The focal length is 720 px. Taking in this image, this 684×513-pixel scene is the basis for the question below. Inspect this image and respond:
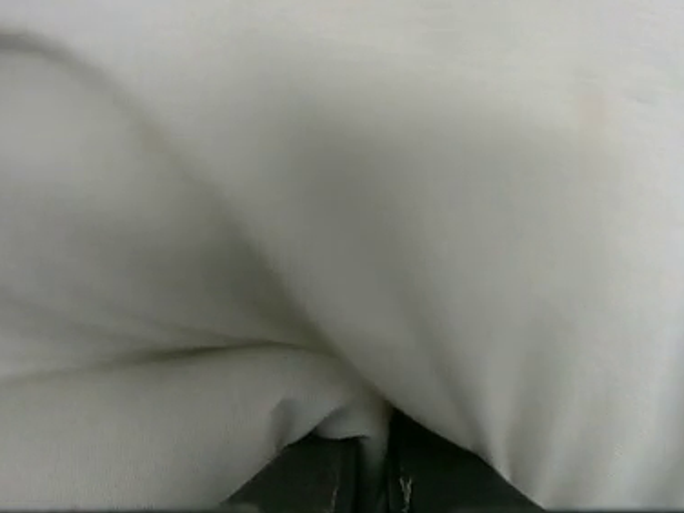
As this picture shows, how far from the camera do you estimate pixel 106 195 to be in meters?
0.137

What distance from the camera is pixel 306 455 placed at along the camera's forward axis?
3.79 inches

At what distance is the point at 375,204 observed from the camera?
0.416 ft

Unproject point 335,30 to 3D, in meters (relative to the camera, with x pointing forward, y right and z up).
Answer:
(0.131, -0.001, 0.041)

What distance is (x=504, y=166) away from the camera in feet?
0.414

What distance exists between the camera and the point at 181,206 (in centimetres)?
13.6

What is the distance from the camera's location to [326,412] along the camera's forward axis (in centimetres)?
11.8

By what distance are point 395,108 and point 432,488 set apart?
0.070 meters

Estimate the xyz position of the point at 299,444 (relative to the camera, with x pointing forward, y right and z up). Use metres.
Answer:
(0.101, -0.006, -0.027)

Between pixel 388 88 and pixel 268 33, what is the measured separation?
0.024m

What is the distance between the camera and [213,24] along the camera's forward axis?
0.134 meters

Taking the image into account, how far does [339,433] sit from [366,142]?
0.170ft

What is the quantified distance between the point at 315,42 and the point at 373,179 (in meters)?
0.027

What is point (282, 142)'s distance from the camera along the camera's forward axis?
13.1cm
